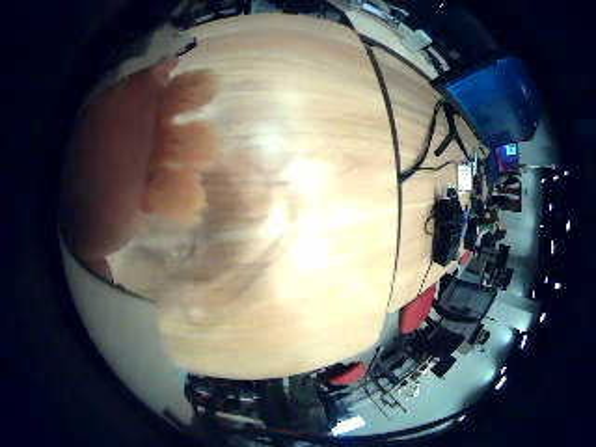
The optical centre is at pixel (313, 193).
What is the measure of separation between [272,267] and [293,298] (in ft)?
0.174

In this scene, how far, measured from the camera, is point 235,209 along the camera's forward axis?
132 mm

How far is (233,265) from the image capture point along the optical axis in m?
0.134

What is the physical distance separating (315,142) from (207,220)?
14.5 cm

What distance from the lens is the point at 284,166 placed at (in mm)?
143

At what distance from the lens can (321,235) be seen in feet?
0.523

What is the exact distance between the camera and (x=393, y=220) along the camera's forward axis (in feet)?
0.628

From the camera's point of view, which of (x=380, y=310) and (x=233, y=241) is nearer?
(x=233, y=241)

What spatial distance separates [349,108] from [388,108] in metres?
0.168

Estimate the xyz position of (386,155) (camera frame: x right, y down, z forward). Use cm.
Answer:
(11.1, -7.1, 18.1)

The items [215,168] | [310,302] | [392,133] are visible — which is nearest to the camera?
[215,168]

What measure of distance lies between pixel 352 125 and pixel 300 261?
18.2 centimetres

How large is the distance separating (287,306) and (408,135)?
395 mm

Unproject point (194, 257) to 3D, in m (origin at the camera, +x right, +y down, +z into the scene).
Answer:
(-0.129, 0.060, 0.120)

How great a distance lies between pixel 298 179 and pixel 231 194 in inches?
2.82

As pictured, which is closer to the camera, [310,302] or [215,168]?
[215,168]

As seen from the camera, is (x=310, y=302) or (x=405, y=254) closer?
(x=310, y=302)

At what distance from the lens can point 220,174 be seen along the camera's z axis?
0.125m

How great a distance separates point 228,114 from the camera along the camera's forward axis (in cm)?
12.2

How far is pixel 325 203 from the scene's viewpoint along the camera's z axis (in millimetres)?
158

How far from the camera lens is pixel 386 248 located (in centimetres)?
19.0

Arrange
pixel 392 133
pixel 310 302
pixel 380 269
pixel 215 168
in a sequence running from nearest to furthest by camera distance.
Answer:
1. pixel 215 168
2. pixel 310 302
3. pixel 380 269
4. pixel 392 133

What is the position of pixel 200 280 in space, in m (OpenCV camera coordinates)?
(-0.129, 0.089, 0.122)
